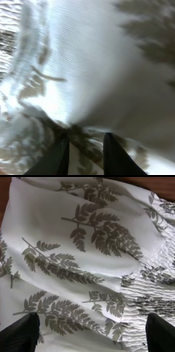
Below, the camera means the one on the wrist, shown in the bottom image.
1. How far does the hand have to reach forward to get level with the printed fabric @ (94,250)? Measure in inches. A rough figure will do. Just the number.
3
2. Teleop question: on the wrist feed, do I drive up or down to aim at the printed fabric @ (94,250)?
up
